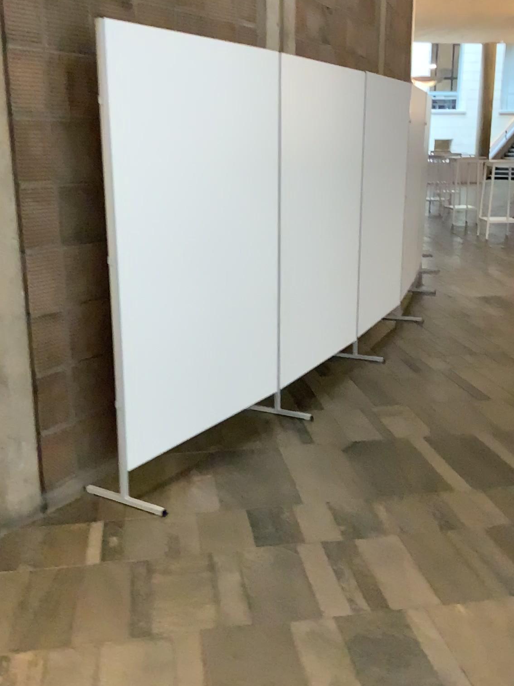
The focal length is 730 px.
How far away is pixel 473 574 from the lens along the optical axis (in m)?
2.59

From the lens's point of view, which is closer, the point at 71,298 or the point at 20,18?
the point at 20,18

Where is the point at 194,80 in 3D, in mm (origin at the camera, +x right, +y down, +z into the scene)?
(-272, -1136, 3119)

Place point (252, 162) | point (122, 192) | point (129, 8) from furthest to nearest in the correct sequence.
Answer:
point (252, 162) > point (129, 8) > point (122, 192)

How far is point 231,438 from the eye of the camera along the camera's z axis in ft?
12.5

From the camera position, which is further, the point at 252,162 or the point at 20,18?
the point at 252,162

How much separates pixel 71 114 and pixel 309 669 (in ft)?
7.28

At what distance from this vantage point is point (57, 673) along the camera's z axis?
7.07 ft

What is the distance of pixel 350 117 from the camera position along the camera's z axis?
4.64 metres

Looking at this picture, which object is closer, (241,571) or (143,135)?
(241,571)

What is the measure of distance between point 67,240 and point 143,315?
433 millimetres

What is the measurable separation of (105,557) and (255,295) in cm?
158

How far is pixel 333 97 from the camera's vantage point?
4.34 meters

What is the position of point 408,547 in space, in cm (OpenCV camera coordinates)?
(58, 77, 277)

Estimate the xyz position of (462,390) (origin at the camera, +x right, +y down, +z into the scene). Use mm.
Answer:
(1267, 291, 4443)

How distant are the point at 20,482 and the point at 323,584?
1276 mm

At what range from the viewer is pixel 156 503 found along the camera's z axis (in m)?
3.14

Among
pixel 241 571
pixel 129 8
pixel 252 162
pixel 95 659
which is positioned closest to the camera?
pixel 95 659

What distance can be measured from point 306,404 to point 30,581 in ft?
6.58

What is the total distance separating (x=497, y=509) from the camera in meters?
3.03

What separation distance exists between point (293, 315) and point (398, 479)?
1.23 metres

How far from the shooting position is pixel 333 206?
14.8 ft

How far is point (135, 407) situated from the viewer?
124 inches
